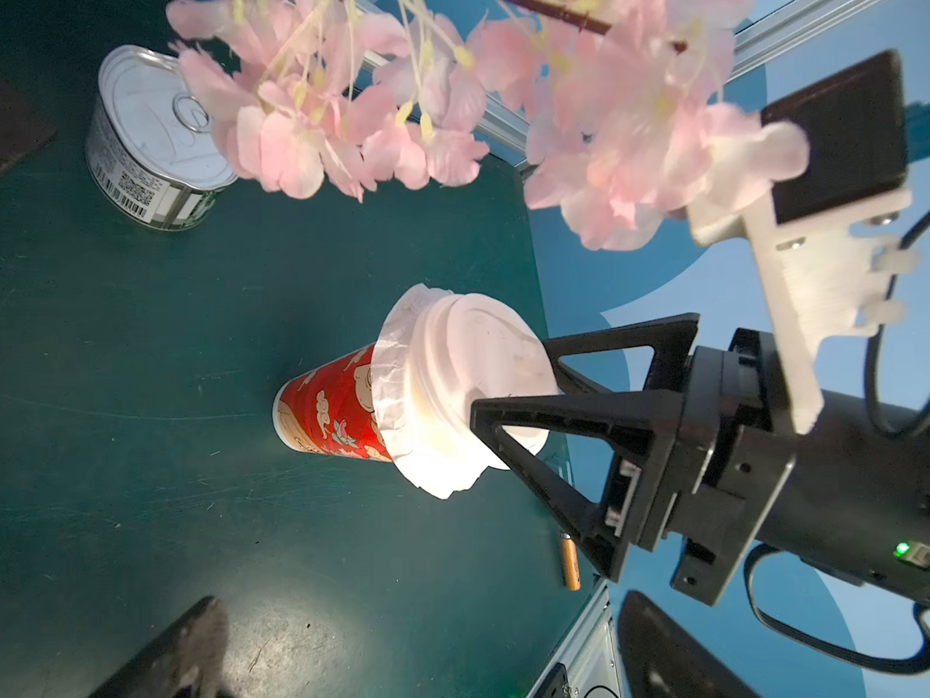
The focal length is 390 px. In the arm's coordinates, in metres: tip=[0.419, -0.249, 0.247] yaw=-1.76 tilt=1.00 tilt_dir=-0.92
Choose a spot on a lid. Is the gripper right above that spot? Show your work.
Lid: pixel (160, 120)
Spot straight below the gripper: (167, 506)
Error right in the picture ≈ -0.042 m
Error up in the picture ≈ 0.205 m
Picture right, in the arm's axes = (cos(yaw), sin(yaw)) = (cos(-1.76), sin(-1.76)) = (-0.188, -0.982)
Picture up, in the arm's axes = (-sin(yaw), cos(yaw)) = (0.982, -0.188)
Move = error right × picture right + error up × picture up = -0.042 × (-0.188, -0.982) + 0.205 × (0.982, -0.188) = (0.209, 0.003) m
Goal = tip + move = (0.419, -0.249) + (0.209, 0.003) = (0.628, -0.246) m
Distance to move = √(0.209² + 0.003²) = 0.209 m
Lined up (within 0.02 m)? 0.209 ≥ 0.02, so no
